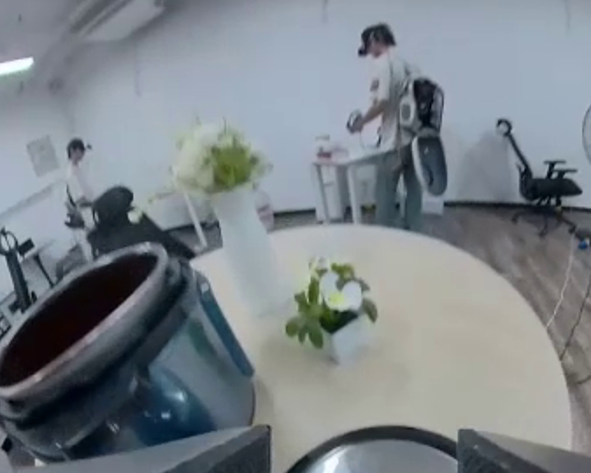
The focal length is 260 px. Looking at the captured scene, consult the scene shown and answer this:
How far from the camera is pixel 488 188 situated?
8.233 feet

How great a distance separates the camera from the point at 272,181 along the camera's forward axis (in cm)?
339.4

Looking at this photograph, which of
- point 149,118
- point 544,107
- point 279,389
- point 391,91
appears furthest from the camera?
point 149,118

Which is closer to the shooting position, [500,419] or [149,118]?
[500,419]

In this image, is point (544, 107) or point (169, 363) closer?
point (169, 363)

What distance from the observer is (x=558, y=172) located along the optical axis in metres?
1.740

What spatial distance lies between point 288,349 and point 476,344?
29.9 cm

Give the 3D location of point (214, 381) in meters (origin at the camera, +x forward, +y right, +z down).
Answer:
(0.240, -0.087, 0.138)

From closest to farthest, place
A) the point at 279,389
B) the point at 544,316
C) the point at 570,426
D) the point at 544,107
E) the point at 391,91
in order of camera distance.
the point at 570,426, the point at 279,389, the point at 544,316, the point at 391,91, the point at 544,107

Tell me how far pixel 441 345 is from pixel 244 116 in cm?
339.3

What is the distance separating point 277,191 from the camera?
343.0cm

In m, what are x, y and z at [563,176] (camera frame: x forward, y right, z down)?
(1.784, 2.493, -0.775)

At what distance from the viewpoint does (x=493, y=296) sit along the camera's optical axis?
15.09 inches

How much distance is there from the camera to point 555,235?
179.1cm

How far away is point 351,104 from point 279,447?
306.5 cm

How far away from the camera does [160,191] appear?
9.740ft

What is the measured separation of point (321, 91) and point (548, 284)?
9.179 feet

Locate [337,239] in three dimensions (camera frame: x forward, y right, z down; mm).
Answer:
(771, 121, 6)

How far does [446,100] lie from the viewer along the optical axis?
238.8 centimetres

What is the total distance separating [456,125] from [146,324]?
310.9 cm

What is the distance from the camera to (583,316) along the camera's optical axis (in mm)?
923

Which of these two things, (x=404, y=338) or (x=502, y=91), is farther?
(x=502, y=91)

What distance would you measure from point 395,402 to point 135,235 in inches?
61.05
